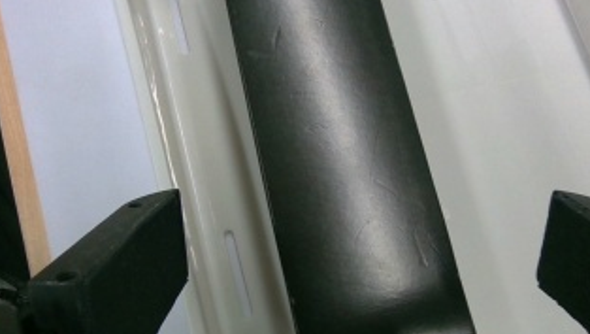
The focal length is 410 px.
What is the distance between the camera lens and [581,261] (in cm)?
7.8

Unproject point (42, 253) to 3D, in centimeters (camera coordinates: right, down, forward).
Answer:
(-10.1, 3.5, 17.1)

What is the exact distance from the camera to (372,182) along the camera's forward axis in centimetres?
11.6

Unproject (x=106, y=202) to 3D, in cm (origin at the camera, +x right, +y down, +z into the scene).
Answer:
(-7.6, 1.5, 17.1)

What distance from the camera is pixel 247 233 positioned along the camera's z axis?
0.167m

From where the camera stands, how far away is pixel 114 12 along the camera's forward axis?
7.48 inches

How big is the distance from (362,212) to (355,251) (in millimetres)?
11

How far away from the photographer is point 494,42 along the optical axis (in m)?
0.186

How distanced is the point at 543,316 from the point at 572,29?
0.439ft

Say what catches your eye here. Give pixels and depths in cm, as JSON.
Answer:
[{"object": "black box", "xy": [342, 161], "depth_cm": 11.8}]

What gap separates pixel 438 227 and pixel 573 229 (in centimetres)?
3.8

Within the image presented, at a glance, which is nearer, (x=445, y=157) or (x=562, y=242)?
(x=562, y=242)

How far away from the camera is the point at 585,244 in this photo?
7.7 centimetres

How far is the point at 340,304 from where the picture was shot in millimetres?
108

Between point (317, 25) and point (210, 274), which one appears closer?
point (317, 25)

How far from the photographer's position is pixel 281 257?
11.2cm

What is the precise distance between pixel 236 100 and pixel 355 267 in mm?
98
